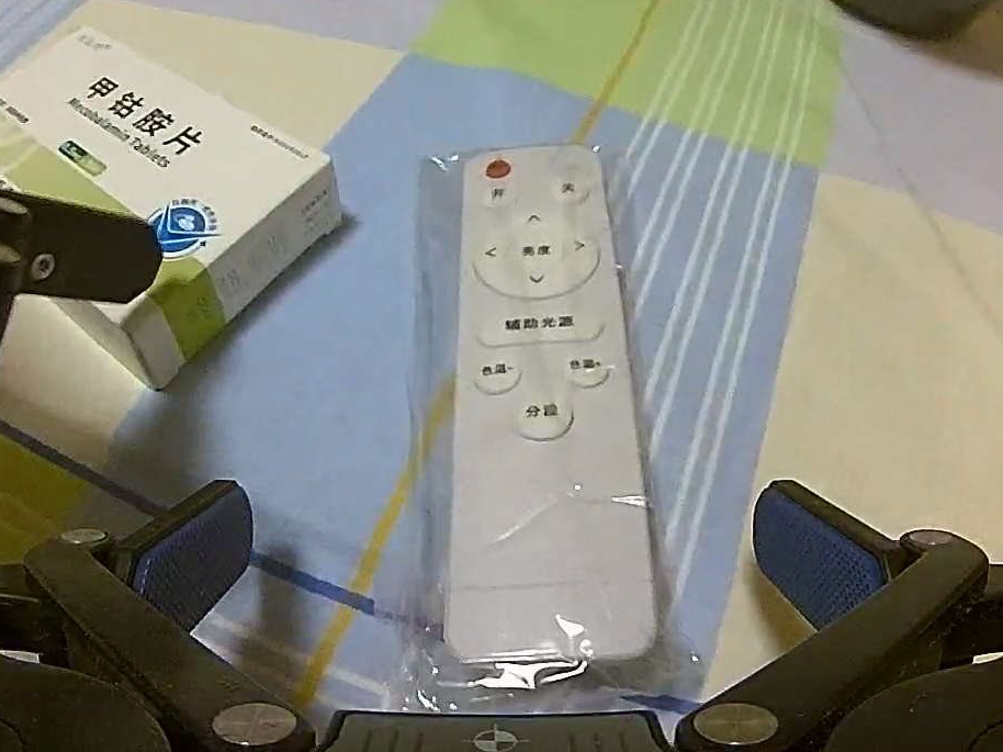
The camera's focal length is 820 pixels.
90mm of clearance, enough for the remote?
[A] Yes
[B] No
[A]

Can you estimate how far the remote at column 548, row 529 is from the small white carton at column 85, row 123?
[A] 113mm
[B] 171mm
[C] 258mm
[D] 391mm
[B]

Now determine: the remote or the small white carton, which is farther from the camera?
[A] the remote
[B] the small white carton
[B]

